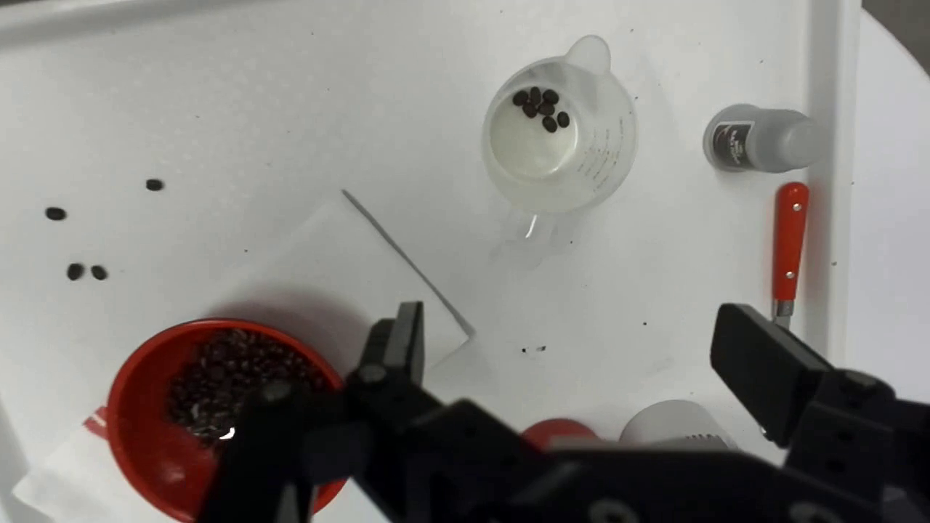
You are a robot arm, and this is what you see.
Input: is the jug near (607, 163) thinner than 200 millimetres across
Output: Yes
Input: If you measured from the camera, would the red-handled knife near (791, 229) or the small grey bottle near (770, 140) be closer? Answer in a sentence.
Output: The small grey bottle is closer to the camera.
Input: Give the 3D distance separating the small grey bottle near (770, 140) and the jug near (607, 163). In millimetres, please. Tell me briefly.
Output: Looks like 94 millimetres.
